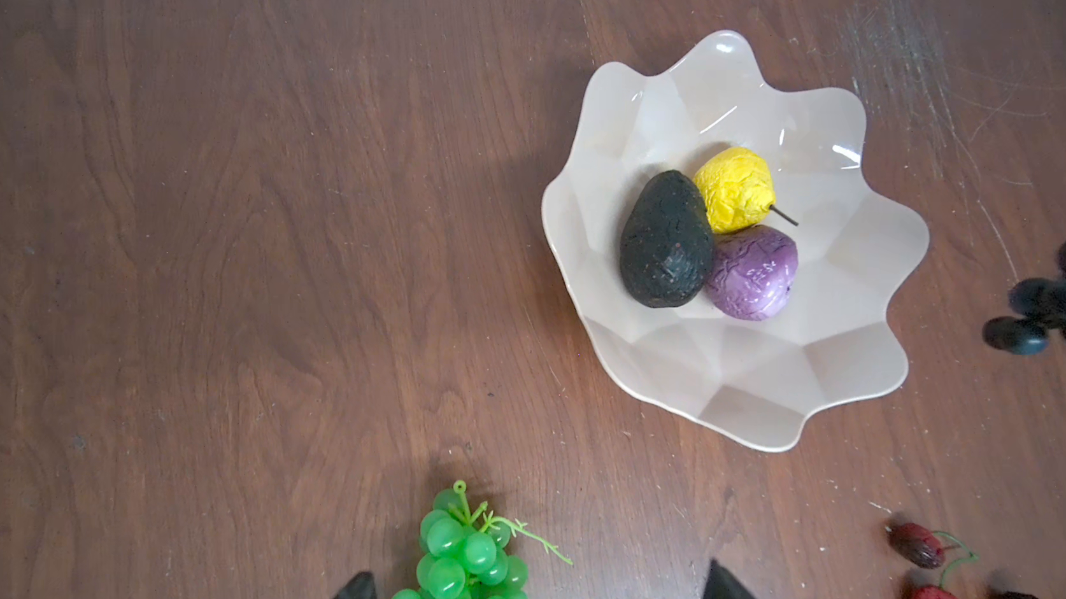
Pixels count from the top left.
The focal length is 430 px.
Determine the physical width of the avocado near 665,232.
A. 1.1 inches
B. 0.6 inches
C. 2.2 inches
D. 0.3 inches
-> C. 2.2 inches
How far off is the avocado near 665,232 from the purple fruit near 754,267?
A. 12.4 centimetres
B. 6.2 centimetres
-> B. 6.2 centimetres
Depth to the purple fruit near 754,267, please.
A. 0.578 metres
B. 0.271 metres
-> B. 0.271 metres
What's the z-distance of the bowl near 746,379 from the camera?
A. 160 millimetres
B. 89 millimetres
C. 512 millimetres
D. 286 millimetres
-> D. 286 millimetres
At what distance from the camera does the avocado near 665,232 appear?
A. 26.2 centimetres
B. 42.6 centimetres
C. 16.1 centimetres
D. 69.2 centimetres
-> A. 26.2 centimetres
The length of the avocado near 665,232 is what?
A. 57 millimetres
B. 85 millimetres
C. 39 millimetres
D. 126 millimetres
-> B. 85 millimetres
